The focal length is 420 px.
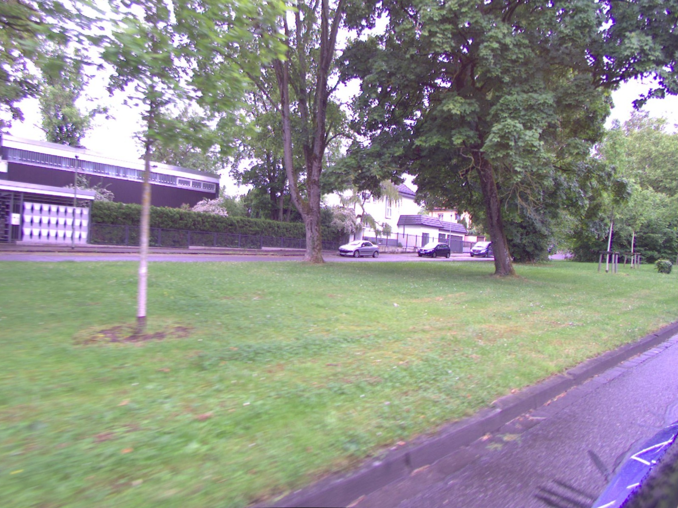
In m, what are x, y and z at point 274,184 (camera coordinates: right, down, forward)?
(-5.41, -5.60, 34.83)

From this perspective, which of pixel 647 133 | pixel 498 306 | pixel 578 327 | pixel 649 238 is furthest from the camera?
pixel 647 133

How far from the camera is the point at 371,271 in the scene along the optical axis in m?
15.9

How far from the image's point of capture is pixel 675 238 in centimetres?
3814

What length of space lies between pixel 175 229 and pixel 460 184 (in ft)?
60.4

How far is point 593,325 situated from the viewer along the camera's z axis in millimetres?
7603

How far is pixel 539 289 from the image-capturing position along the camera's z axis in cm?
1275

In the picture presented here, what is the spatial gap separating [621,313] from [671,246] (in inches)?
1467

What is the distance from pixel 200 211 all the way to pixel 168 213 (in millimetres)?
2558

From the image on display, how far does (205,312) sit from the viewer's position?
20.6ft

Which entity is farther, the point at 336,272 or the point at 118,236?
the point at 118,236

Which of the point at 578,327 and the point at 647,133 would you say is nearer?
the point at 578,327

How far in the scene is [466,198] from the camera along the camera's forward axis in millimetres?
20310

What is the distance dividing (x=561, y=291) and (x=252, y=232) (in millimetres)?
23336

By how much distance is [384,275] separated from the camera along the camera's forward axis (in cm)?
1454

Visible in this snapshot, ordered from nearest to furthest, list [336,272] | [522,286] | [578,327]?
1. [578,327]
2. [522,286]
3. [336,272]

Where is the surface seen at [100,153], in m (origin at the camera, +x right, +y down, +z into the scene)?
(-16.92, -6.88, 28.53)

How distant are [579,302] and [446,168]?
8832 mm

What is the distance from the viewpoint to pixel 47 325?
197 inches

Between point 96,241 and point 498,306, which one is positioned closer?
point 498,306

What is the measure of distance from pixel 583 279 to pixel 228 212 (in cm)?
2406

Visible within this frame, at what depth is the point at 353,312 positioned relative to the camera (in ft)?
23.7

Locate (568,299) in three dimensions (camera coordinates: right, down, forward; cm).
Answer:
(563, 109, 1089)
